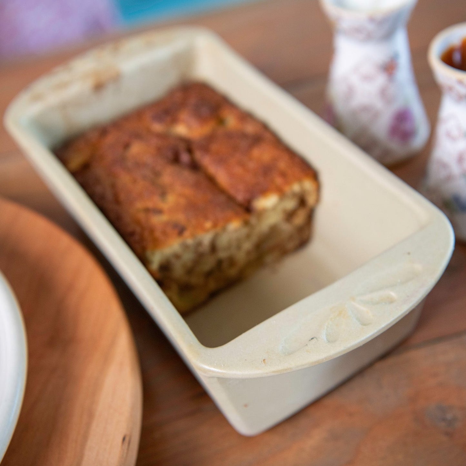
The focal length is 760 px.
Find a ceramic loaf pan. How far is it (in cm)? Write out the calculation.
Pixel: (285, 298)
Opposite edges: (74, 60), (383, 351)
Span in the image = sqrt((383 - 74)**2 + (351 - 60)**2) = 424 px
Physical span ~ 22.0 cm
Distance = focal length * physical span / span in the image = 760 * 22.0 / 424 = 39.4 cm
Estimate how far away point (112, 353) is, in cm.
35.4
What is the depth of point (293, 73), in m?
0.542
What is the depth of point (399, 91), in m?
0.434
